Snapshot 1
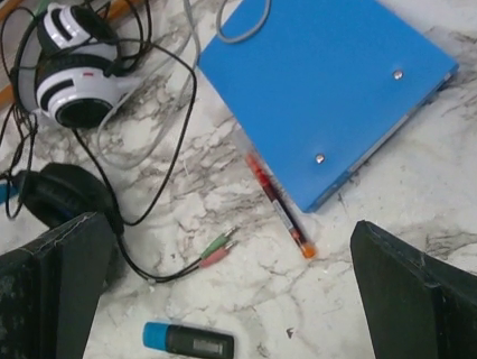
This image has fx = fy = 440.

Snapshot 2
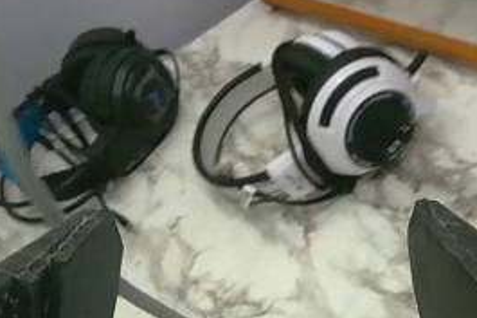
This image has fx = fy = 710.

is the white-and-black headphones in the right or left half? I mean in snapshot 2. right
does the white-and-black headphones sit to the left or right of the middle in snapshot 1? left
